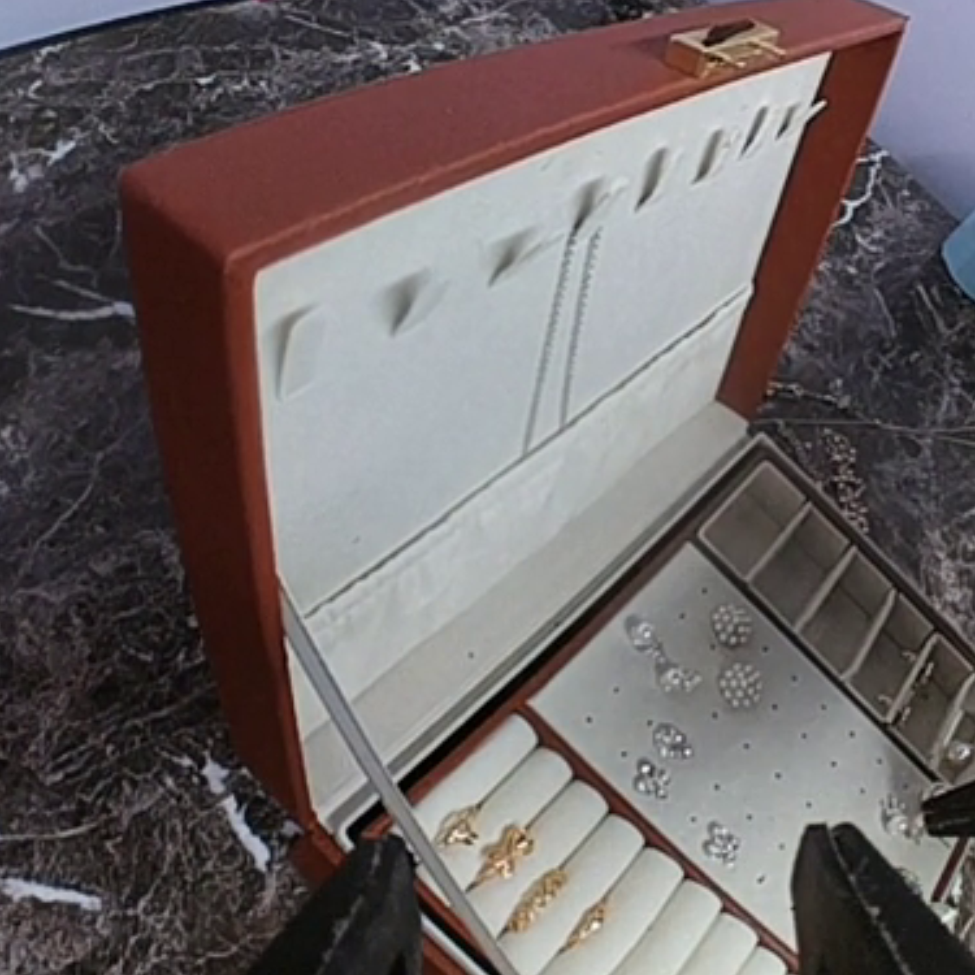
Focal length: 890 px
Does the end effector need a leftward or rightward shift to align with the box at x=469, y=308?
left

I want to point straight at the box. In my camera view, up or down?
up

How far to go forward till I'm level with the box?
0.105 metres

